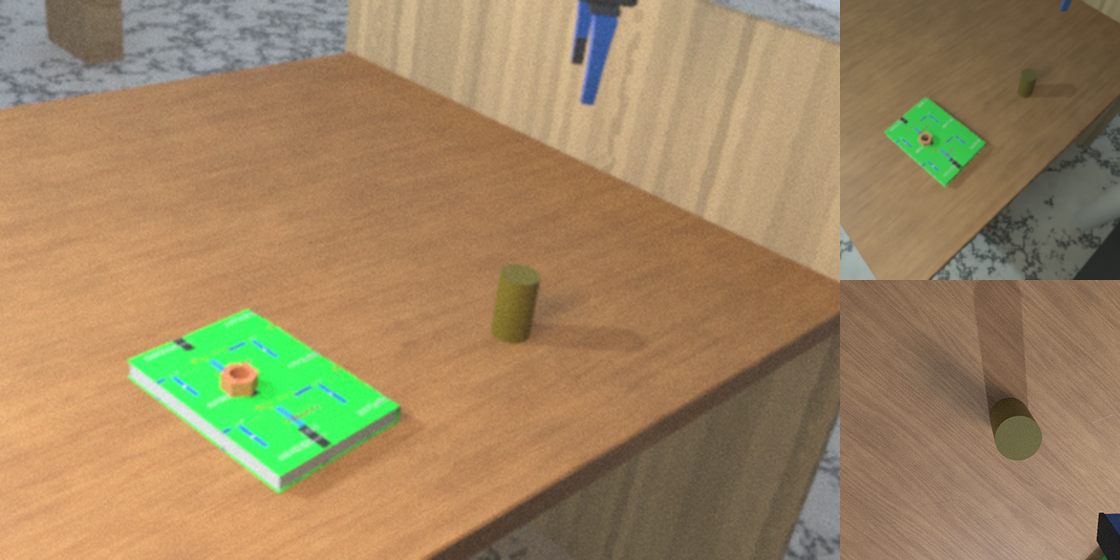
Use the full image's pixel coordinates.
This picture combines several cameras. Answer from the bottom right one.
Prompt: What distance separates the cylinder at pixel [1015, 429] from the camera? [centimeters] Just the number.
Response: 28.8

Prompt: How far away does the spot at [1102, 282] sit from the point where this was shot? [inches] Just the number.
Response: 12.6

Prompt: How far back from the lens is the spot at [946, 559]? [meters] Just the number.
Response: 0.392

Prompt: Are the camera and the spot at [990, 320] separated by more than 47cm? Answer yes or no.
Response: No.

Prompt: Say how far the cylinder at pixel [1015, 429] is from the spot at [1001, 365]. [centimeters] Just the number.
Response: 7.5

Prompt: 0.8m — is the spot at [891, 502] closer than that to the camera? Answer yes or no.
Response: Yes.

